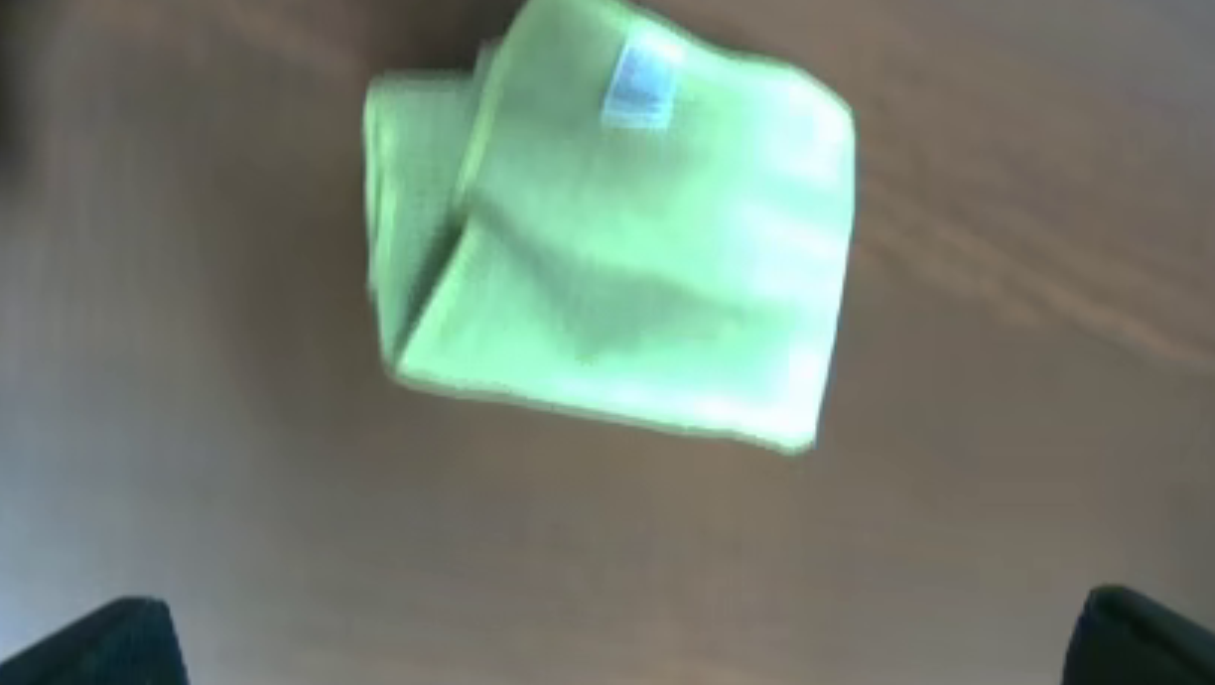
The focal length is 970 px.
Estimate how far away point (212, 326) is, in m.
0.280
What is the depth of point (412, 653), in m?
0.294
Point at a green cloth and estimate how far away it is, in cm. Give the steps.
Pixel: (608, 221)
Opposite edges: (569, 410), (635, 10)
Span in pixels = √((635 − 569)² + (410 − 10)²) = 405 px
True span ≈ 12.5 cm
Distance = focal length × true span / span in pixels = 970 × 12.5 / 405 = 29.9 cm
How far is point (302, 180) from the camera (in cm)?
29.6
